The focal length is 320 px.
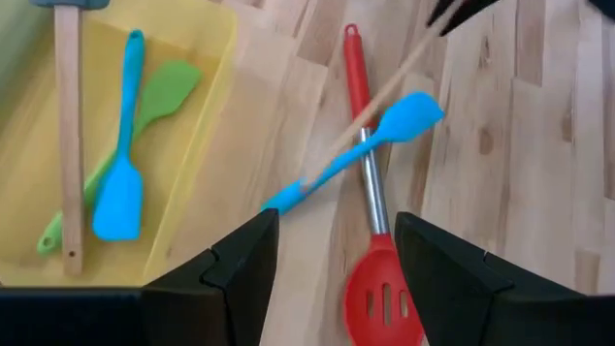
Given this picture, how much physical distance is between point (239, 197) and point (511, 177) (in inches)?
11.97

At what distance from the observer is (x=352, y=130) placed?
1.093 ft

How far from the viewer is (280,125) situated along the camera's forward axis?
1.067 ft

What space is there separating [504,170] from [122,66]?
1.392 feet

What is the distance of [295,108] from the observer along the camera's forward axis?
33.3 cm

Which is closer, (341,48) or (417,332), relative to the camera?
(417,332)

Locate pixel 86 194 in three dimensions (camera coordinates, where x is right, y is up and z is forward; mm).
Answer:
(-186, -18, 263)

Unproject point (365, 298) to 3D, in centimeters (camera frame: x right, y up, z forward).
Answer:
(5.1, -11.1, 27.8)

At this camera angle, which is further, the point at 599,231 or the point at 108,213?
the point at 599,231

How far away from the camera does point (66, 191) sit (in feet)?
0.82

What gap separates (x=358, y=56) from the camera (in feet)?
1.13

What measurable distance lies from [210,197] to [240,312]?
24.2cm

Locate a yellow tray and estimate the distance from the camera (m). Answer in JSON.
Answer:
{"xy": [196, 152], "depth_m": 0.300}

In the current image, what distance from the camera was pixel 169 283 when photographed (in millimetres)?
63

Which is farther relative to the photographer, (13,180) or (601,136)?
(601,136)

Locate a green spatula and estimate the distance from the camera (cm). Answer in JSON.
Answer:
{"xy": [156, 100], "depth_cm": 30.4}

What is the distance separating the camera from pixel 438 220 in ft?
1.07

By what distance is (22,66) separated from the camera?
28.5 centimetres

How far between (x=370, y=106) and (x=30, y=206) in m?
0.33
